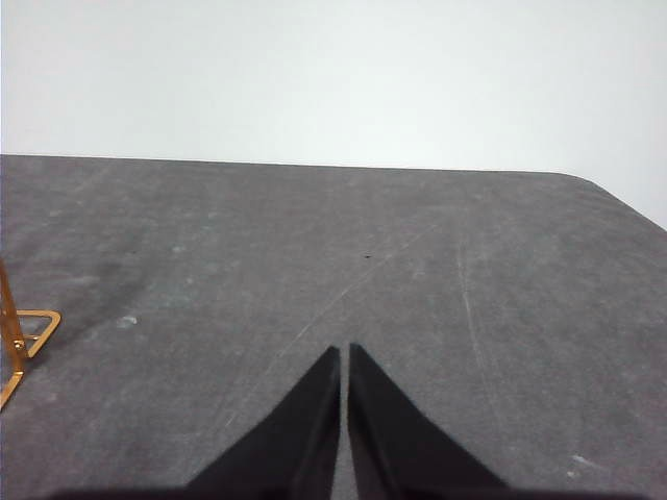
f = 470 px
Euclidean distance point (320, 17) to point (88, 131) (millimeters) = 366
camera depth of point (45, 283) (millimeters) = 398
point (561, 463) depth from viewpoint (millimeters) = 269
